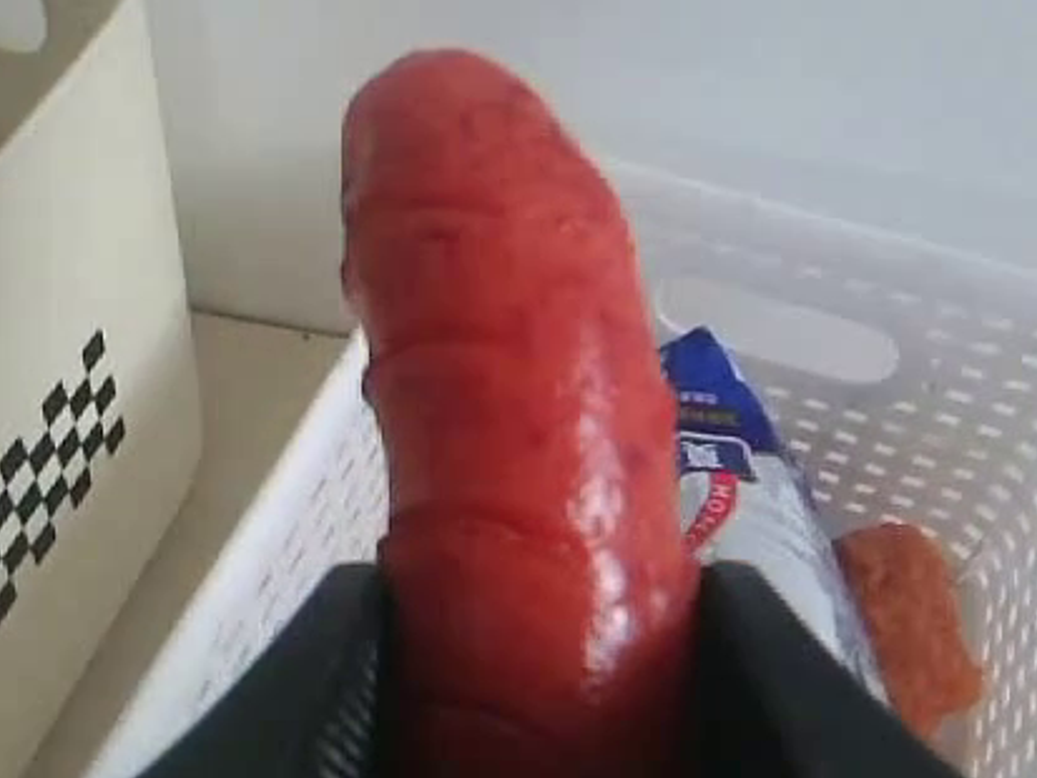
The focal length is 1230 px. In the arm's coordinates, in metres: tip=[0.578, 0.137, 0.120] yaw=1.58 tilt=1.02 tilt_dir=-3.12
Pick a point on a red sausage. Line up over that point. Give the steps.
Red sausage: at (493, 335)
Going straight down, the gripper lands at: (551, 658)
Gap right in the image ≈ -0.005 m
Gap up in the image ≈ 0.013 m
Image right, in the arm's axes = (cos(yaw), sin(yaw)) = (cos(1.58), sin(1.58)) = (-0.009, 1.000)
Image up, in the arm's axes = (-sin(yaw), cos(yaw)) = (-1.000, -0.009)
Move = gap right × image right + gap up × image up = -0.005 × (-0.009, 1.000) + 0.013 × (-1.000, -0.009) = (-0.013, -0.005) m
New position = tip + move = (0.578, 0.137) + (-0.013, -0.005) = (0.565, 0.132) m
Length of the move = √((-0.013)² + (-0.005)²) = 0.014 m
Already lined up (within 0.02 m)? 0.014 < 0.02, so yes
